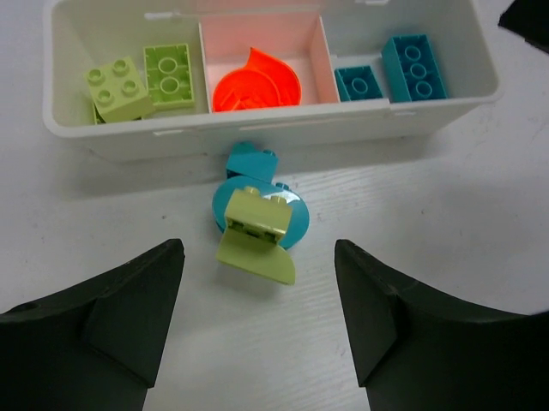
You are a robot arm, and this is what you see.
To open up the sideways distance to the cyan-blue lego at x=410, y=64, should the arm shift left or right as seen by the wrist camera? Left
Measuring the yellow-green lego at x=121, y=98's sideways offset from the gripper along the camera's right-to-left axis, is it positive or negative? Positive
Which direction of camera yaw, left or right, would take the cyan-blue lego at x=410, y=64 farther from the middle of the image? Left
